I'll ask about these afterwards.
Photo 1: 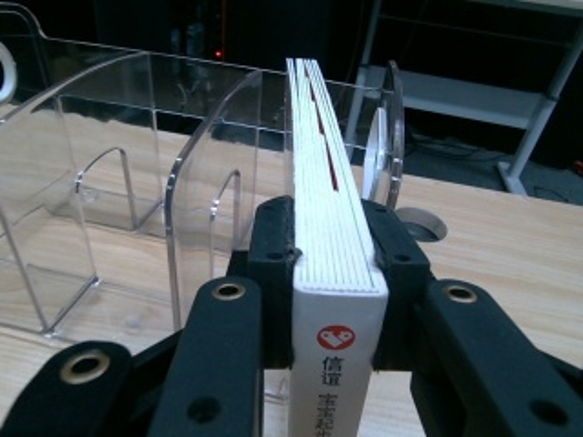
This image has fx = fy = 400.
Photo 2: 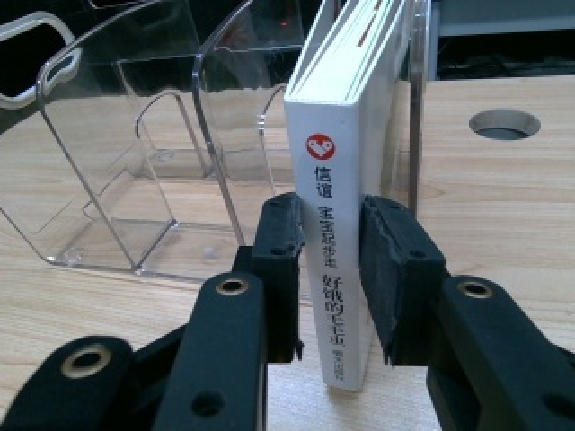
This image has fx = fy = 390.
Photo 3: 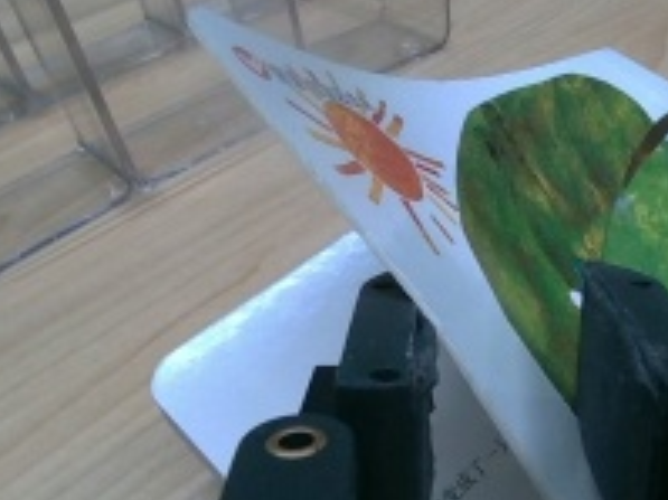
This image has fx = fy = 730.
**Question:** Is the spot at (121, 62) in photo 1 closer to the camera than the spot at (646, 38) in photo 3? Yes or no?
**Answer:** Yes.

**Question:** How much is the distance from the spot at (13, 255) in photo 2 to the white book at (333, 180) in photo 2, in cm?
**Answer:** Approximately 28.8 centimetres.

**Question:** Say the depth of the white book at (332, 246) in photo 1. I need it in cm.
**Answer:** Approximately 8.3 centimetres.

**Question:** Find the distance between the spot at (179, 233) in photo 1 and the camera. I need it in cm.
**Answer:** Approximately 16.4 centimetres.

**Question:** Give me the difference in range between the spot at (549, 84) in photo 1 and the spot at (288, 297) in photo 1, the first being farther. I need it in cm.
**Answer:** Approximately 149.1 centimetres.

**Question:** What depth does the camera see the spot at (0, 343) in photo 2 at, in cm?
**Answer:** Approximately 22.5 centimetres.

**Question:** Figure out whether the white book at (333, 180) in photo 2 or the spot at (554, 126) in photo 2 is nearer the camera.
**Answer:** The white book at (333, 180) in photo 2.

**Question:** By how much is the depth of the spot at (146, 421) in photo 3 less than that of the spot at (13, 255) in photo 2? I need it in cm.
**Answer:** 8.1 centimetres.

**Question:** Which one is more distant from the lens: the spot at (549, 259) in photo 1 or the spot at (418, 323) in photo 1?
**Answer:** The spot at (549, 259) in photo 1.

